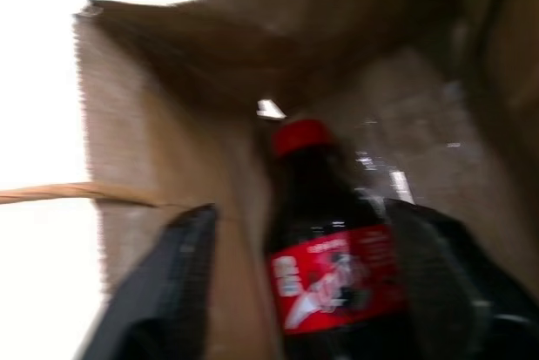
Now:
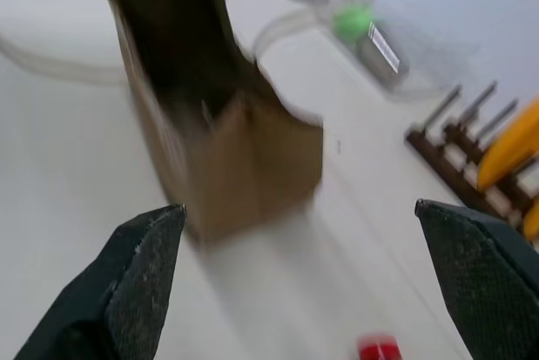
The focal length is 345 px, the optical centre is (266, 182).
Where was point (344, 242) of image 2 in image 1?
out of view
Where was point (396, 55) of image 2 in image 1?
out of view
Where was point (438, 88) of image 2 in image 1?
out of view
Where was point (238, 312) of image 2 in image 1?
out of view
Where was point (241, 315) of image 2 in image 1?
out of view
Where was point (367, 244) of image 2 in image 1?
out of view
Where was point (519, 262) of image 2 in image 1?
on the gripper
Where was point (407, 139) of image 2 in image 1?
out of view
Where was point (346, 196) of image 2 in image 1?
out of view
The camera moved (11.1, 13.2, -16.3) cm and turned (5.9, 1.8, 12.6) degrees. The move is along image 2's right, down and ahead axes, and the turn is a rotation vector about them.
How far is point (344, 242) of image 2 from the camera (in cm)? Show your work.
Match in image 1: out of view, so can't triangulate
Depth ≈ 31.7 cm
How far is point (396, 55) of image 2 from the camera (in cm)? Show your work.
Match in image 1: out of view, so can't triangulate
Depth ≈ 56.3 cm
